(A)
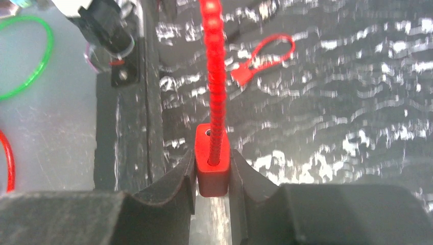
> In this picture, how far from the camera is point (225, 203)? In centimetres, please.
36.8 centimeters.
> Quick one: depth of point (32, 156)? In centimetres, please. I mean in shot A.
49.7 centimeters.
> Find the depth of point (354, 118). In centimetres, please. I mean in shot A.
36.1 centimeters.
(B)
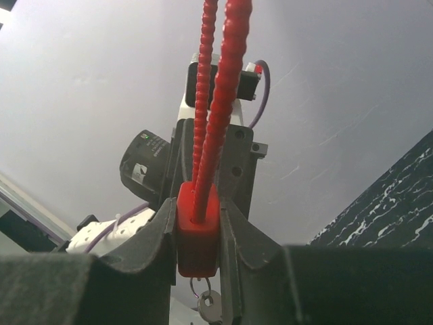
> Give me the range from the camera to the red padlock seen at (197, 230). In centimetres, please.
11.4 centimeters.
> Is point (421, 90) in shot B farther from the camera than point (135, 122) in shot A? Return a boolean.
True
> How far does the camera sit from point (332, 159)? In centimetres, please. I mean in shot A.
35.0 centimeters.
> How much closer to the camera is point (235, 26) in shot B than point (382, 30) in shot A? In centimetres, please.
32.7 centimeters.
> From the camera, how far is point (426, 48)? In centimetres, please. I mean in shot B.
67.7 centimeters.
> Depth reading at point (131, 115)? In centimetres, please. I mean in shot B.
74.7 centimeters.
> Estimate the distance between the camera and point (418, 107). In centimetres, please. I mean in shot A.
34.3 centimeters.
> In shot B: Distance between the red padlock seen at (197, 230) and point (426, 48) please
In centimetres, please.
79.3 centimeters.
